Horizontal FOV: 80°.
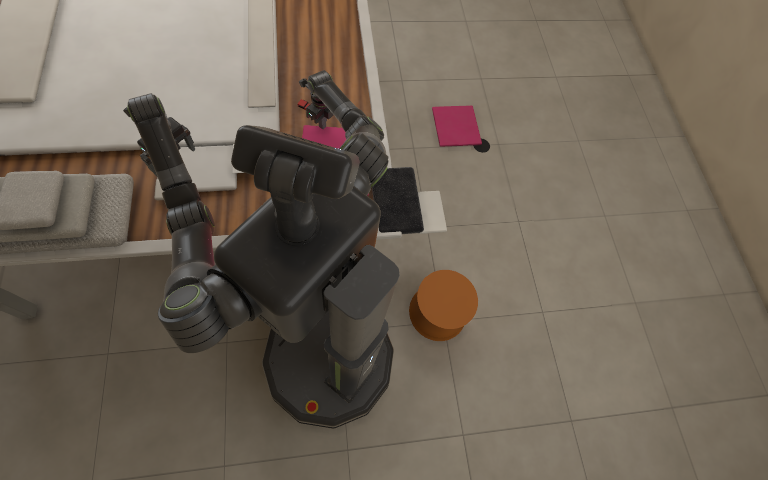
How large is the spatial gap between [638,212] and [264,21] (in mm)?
2150

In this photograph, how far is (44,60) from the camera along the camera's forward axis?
1.670 metres

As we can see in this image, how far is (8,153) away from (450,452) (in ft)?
6.524

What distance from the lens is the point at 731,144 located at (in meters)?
2.502

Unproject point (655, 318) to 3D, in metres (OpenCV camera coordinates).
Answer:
(1.359, 0.393, 2.294)

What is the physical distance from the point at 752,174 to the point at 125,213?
2912 millimetres

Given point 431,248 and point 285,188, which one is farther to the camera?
point 431,248

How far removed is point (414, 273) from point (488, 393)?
0.650 meters

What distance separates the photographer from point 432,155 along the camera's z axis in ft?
8.465

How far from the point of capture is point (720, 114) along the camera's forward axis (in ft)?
8.390

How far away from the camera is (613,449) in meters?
2.017

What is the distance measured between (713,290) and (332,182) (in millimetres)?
2508

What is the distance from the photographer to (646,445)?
203.7 cm

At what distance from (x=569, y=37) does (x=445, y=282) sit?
2111 mm

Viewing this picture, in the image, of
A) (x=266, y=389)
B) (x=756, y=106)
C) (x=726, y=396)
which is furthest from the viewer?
(x=756, y=106)

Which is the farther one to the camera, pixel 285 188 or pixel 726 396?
pixel 726 396

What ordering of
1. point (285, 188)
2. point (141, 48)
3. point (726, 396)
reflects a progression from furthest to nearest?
point (726, 396)
point (141, 48)
point (285, 188)

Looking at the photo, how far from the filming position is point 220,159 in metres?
1.586

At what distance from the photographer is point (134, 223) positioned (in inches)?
58.41

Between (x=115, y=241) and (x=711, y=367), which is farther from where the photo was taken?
(x=711, y=367)

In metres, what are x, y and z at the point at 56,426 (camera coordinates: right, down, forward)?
(-1.327, 0.756, 1.857)

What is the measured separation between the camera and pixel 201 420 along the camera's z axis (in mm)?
1915

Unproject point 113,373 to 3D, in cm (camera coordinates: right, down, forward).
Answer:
(-115.6, 57.1, 195.8)
